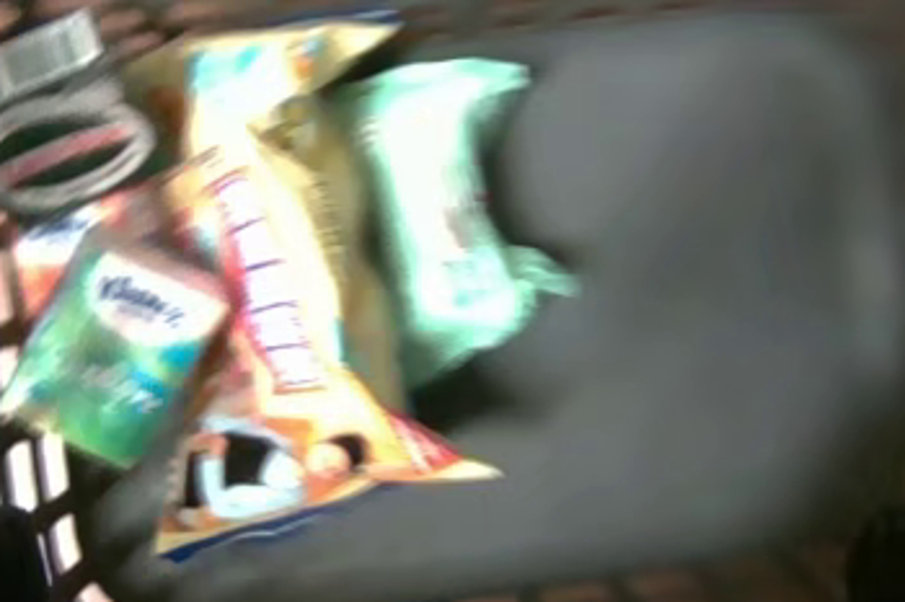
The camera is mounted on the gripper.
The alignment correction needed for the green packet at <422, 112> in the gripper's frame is 0.6cm to the left and 2.4cm down.
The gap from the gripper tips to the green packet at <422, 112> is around 26.3cm.
